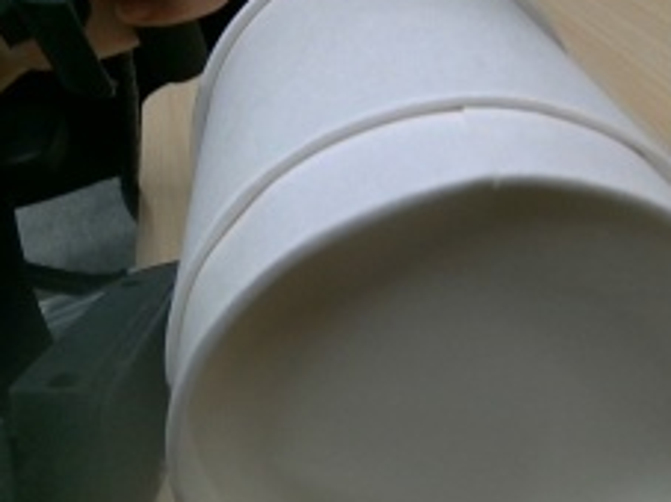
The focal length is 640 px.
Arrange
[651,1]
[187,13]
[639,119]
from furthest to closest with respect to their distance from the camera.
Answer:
1. [651,1]
2. [639,119]
3. [187,13]

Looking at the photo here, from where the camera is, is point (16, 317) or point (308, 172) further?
point (16, 317)

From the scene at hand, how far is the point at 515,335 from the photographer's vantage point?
0.212 feet

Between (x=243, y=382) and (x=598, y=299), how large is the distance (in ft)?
0.119

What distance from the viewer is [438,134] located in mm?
57

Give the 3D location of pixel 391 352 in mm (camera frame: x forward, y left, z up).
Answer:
(65, -6, -10)

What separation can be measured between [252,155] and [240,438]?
30 mm

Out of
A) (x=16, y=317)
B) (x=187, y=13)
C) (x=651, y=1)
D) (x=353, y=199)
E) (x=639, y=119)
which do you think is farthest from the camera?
(x=16, y=317)

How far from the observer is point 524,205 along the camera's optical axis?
0.055 metres

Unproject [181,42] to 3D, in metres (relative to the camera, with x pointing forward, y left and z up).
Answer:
(0.230, 0.054, 0.074)

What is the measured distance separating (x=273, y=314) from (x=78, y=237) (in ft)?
5.792

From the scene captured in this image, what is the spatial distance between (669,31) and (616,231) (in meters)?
0.363

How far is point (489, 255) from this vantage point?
0.195 feet

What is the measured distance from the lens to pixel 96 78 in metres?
0.128

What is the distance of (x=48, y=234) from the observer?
1747 millimetres

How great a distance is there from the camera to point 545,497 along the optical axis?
2.95 inches

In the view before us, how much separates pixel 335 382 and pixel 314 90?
3.1 cm

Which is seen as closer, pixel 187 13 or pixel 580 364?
pixel 580 364

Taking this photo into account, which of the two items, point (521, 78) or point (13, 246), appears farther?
point (13, 246)

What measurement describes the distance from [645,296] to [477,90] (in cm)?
2.6

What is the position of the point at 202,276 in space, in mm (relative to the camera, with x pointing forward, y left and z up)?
(64, 13, -2)

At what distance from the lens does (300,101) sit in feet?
0.226

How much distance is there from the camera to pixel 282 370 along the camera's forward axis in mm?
65
